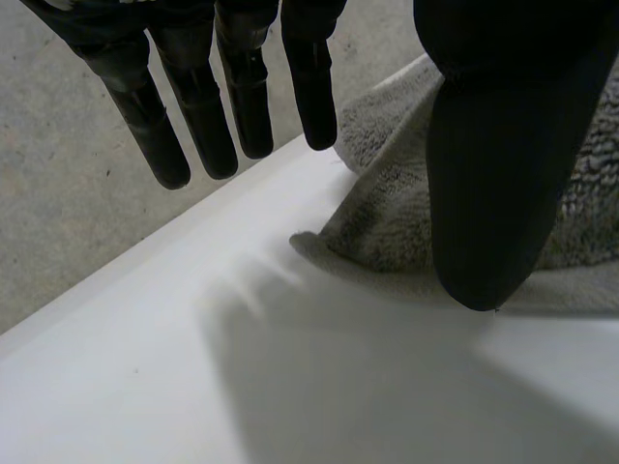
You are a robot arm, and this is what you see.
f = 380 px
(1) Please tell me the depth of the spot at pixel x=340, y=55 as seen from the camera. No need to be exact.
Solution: Its depth is about 62 centimeters.
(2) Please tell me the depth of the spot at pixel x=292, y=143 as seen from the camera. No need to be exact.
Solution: Its depth is about 59 centimeters.
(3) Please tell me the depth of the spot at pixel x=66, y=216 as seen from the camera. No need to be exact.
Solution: Its depth is about 49 centimeters.
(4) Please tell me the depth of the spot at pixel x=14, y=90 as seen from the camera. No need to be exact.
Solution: Its depth is about 45 centimeters.
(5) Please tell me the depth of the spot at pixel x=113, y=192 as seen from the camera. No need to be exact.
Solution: Its depth is about 51 centimeters.
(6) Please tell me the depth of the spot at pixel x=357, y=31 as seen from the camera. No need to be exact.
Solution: Its depth is about 63 centimeters.
